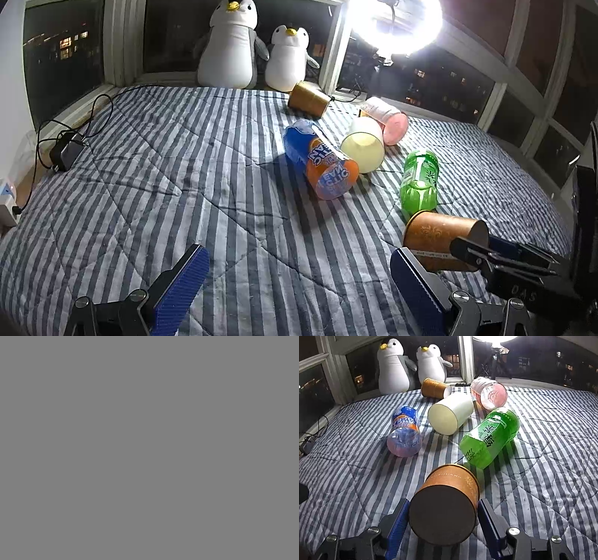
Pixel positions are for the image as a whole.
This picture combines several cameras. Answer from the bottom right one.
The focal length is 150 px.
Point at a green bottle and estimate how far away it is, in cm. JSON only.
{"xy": [489, 437], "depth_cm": 21.4}
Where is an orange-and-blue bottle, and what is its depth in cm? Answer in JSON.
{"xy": [405, 435], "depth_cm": 26.3}
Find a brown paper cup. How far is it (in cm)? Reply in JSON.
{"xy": [446, 503], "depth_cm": 9.4}
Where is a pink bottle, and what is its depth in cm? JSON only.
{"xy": [488, 392], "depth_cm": 35.0}
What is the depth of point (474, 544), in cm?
16.2
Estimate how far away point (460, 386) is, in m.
0.618
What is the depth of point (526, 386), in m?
0.582
